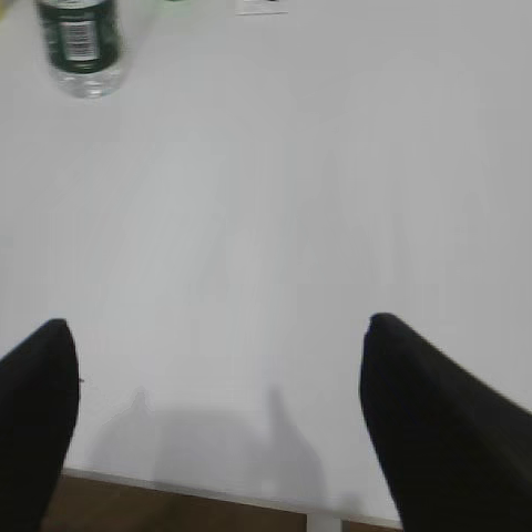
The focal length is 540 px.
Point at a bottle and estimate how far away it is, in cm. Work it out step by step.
Location: (82, 36)
Opposite edges: (48, 48), (121, 48)
Apparent size = 121 - 48 = 73 px
Physical size: about 5.3 cm
Depth = focal length * physical size / apparent size = 540 * 5.3 / 73 = 39.2 cm
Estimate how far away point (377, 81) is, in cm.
43.5
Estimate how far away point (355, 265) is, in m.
0.327
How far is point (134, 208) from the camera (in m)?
0.348
